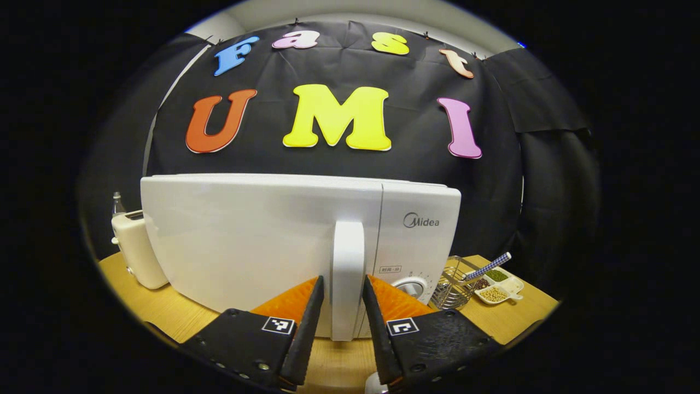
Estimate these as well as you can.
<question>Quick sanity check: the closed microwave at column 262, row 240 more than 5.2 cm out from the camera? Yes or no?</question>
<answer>yes</answer>
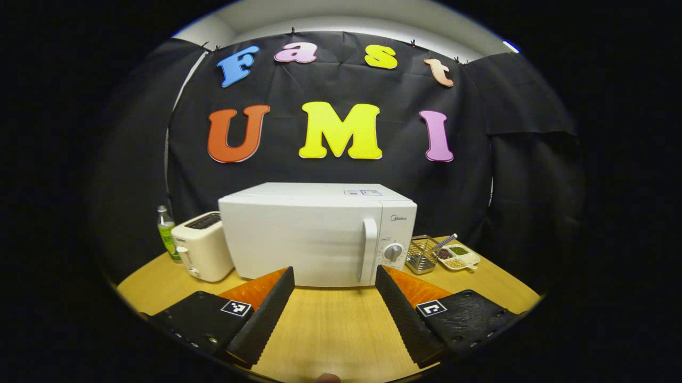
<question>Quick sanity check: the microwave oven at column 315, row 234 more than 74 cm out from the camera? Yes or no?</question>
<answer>no</answer>
